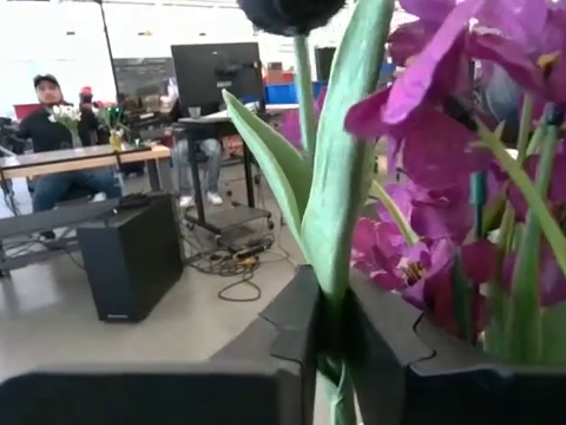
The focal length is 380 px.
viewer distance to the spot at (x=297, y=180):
10.5 centimetres
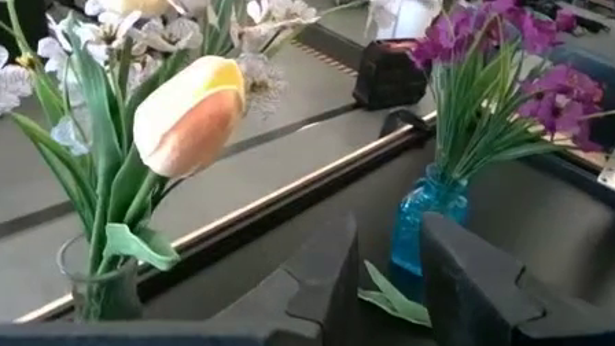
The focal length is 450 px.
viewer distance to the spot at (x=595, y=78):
96.1 centimetres
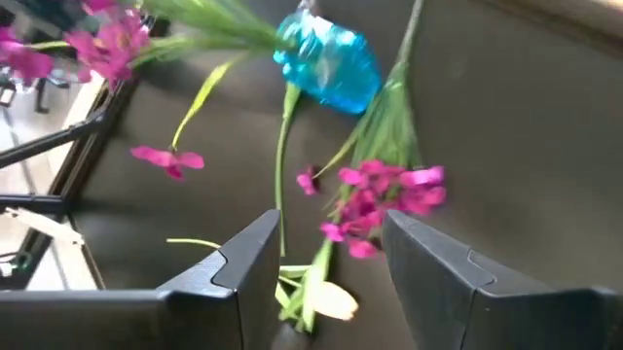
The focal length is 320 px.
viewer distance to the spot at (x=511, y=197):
28.9 centimetres
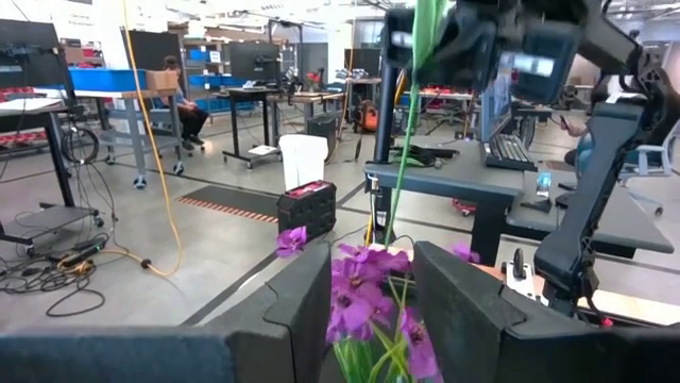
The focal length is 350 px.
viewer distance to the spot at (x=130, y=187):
366.5 centimetres
